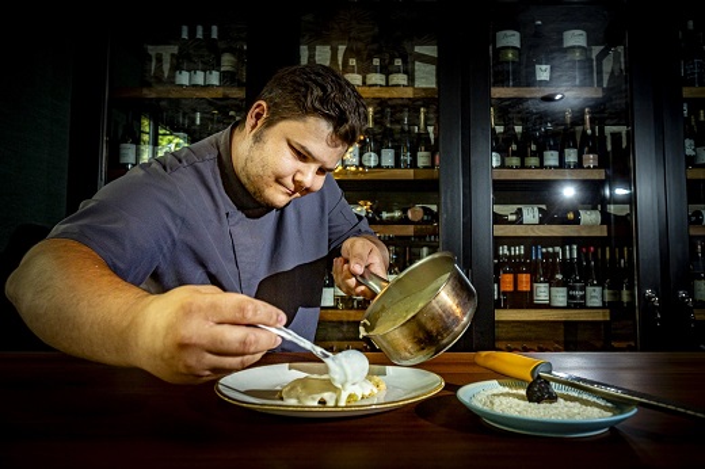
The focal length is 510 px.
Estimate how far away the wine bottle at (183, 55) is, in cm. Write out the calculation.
Edge pixels: (184, 25), (181, 86)
True size ≈ 33.7 cm
Size in the image = sqrt((184 - 181)^2 + (86 - 25)^2) = 61 px
Depth = focal length * true size / size in the image = 510 * 33.7 / 61 = 281.8 cm
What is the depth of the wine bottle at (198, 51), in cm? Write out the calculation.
Edge pixels: (198, 24), (197, 86)
True size ≈ 33.7 cm
Size in the image = sqrt((198 - 197)^2 + (86 - 24)^2) = 62 px
Depth = focal length * true size / size in the image = 510 * 33.7 / 62 = 277.2 cm
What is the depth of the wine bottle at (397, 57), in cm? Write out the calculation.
Edge pixels: (398, 35), (397, 87)
True size ≈ 28.4 cm
Size in the image = sqrt((398 - 397)^2 + (87 - 35)^2) = 52 px
Depth = focal length * true size / size in the image = 510 * 28.4 / 52 = 278.5 cm
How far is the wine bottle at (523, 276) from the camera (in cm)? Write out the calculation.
Edge pixels: (523, 246), (523, 308)
True size ≈ 33.6 cm
Size in the image = 308 - 246 = 62 px
Depth = focal length * true size / size in the image = 510 * 33.6 / 62 = 276.4 cm
